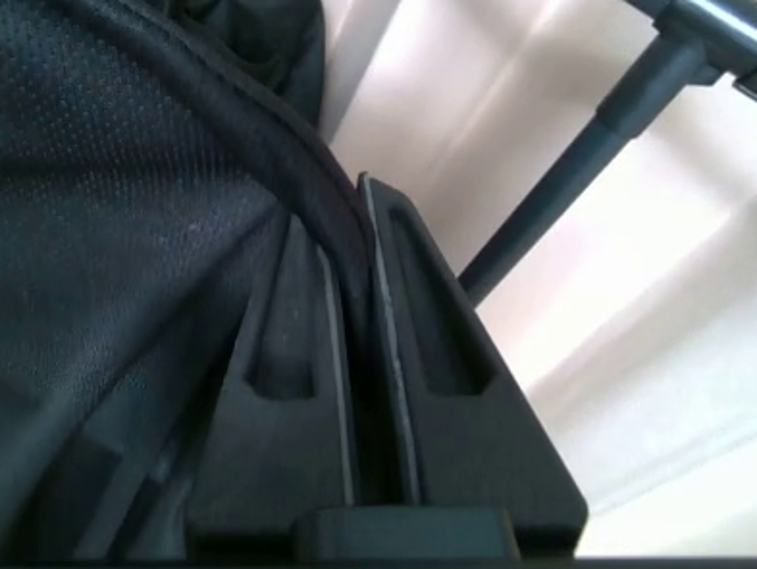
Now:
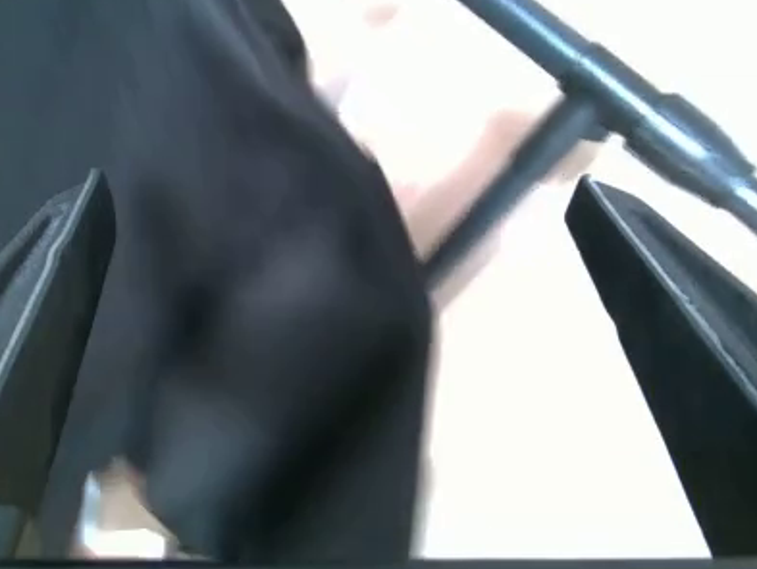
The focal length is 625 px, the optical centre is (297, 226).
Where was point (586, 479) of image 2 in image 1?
[684, 406]
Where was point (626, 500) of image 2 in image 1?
[731, 424]
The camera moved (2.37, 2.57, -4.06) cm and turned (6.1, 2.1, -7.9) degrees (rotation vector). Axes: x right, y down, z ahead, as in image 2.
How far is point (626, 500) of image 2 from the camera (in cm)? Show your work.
Match in image 1: (731, 424)
Lens distortion: small
With the camera's turn undone = (731, 424) rotated by (-6.1, -2.1, 7.9) degrees = (680, 553)
Parallax in x = 680 - 626 = 54 px
Pixels from centre = 680 - 297 = 383 px
Depth = (focal length * move right - pixels from centre * move ahead) / parallax = (625 * 2.37 - 383 * (-4.06)) / 54 = (1481.25 - (-1554.98)) / 54 = 3036.23 / 54 = 56.2 cm
